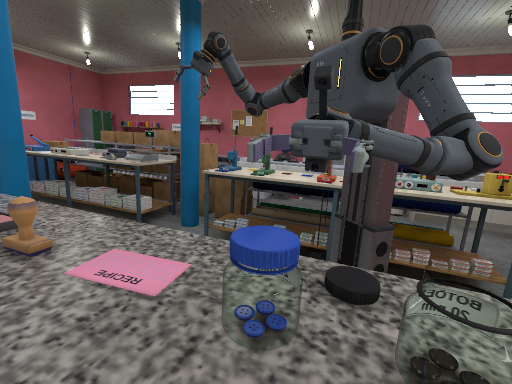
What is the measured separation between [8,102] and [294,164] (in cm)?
268.5

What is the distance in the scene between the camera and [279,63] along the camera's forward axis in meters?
5.307

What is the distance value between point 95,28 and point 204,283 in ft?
17.974

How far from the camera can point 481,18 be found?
10.593ft

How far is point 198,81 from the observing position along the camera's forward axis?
3205 mm

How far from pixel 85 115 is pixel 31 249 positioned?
7.729 m

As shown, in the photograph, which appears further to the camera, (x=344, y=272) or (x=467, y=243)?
(x=467, y=243)

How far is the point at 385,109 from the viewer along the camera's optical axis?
29.87 inches

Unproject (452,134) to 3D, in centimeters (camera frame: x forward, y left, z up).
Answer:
(54.2, -41.9, 12.3)

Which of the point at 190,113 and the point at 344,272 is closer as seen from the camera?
the point at 344,272

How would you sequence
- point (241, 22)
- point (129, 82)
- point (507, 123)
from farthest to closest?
point (129, 82)
point (507, 123)
point (241, 22)

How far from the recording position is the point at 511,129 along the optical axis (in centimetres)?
418.3

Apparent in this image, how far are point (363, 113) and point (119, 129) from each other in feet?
25.738

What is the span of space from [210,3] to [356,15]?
3.210 m

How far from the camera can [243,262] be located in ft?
0.659

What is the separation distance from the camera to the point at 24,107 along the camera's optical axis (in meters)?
5.533

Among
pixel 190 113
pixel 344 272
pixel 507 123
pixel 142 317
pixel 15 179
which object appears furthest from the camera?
pixel 507 123

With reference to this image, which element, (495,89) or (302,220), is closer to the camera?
(302,220)

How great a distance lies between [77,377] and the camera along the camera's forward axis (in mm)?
177

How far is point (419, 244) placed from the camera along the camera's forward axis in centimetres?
279.9

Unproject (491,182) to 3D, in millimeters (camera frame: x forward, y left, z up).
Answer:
(2117, -1964, 79)

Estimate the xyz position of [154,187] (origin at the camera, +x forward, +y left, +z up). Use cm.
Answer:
(430.6, 172.1, 7.6)

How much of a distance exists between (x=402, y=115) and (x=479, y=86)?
16.376ft
